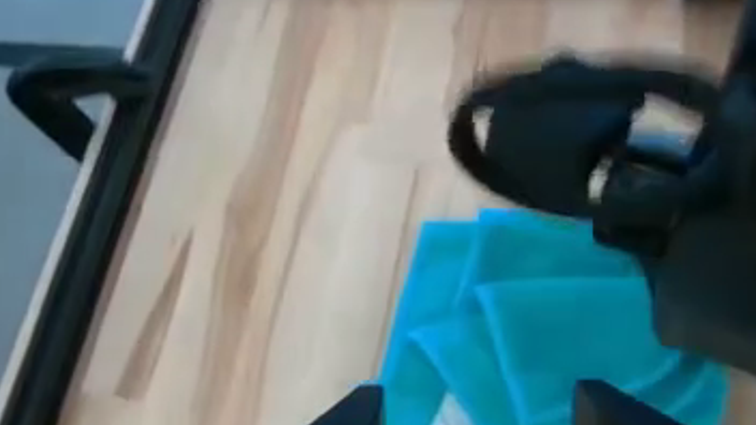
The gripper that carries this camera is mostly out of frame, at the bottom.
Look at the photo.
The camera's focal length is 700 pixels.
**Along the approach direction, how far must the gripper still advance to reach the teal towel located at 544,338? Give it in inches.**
Roughly 8.5 in.

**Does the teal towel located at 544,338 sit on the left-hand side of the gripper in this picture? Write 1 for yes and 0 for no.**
0

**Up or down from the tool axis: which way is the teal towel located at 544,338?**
Down.

